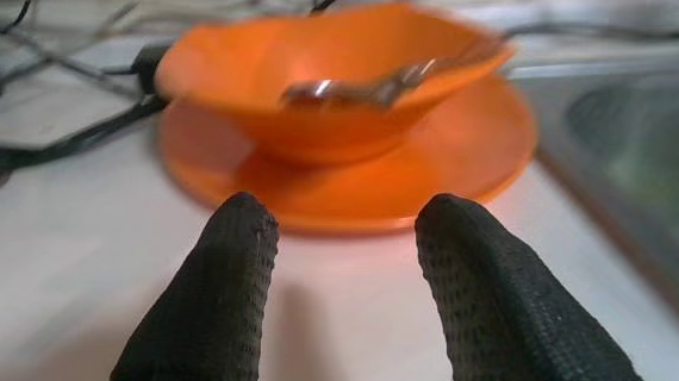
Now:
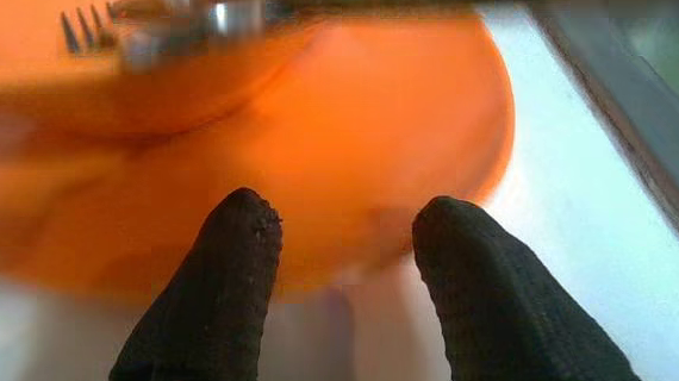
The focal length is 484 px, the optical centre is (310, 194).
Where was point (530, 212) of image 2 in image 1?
hidden
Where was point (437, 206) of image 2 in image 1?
on the gripper
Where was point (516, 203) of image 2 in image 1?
hidden
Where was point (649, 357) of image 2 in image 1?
out of view
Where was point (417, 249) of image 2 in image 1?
on the gripper
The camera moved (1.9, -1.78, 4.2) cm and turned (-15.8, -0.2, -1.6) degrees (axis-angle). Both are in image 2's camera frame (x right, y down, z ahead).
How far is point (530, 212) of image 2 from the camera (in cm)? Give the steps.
Same point in image 1: hidden, so can't triangulate
Depth ~ 14.0 cm
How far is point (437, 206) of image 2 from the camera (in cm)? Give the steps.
Same point in image 1: it moves with the camera, so can't triangulate
Depth ~ 9.5 cm
